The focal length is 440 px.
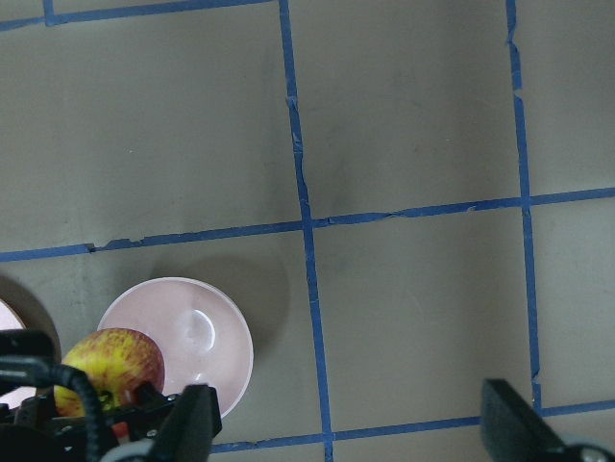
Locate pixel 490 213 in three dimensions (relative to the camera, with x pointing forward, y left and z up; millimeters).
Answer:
(480, -192, 16)

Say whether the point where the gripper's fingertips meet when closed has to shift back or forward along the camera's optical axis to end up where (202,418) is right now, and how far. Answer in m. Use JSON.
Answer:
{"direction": "back", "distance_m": 0.025}

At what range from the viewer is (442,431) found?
1.636 ft

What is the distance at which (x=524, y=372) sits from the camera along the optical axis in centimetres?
49.5

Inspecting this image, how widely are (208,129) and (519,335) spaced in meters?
0.407

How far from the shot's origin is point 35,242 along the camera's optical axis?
1.560 feet

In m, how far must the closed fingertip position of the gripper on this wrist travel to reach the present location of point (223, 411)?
0.310

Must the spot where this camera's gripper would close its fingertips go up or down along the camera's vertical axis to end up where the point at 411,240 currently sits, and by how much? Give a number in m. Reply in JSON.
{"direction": "up", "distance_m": 0.047}

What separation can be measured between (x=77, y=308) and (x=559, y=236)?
53.1cm

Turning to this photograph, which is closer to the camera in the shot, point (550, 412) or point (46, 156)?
point (46, 156)

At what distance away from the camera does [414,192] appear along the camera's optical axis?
1.565 feet

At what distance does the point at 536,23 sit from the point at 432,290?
30.2 centimetres

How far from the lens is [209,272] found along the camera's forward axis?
481mm

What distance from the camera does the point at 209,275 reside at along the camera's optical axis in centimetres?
48.2

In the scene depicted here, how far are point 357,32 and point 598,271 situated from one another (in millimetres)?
369

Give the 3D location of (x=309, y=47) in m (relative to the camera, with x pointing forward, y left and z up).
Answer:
(0.464, 0.003, 0.188)

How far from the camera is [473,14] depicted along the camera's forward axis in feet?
1.522

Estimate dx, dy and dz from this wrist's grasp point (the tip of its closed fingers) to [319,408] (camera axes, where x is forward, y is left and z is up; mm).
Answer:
(335, 4, -141)

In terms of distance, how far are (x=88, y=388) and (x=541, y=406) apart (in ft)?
1.538

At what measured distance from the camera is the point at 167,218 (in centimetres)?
47.6

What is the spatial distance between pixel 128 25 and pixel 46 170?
17.5cm

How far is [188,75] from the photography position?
0.464m

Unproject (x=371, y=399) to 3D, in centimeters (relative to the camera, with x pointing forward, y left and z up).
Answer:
(49.4, -6.5, -19.1)
